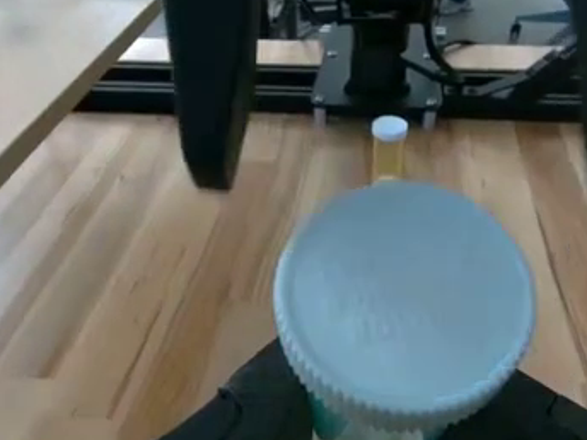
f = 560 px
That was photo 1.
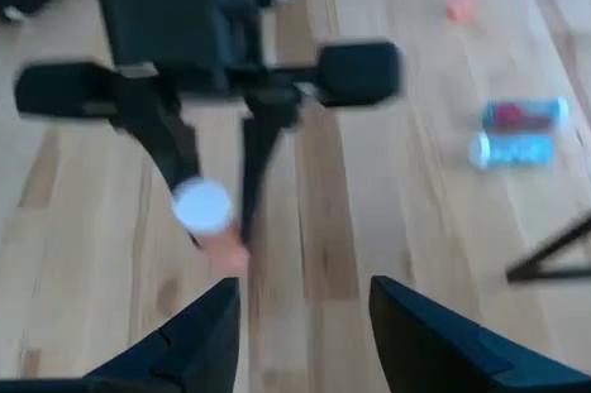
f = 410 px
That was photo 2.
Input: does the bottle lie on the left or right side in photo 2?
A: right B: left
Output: A
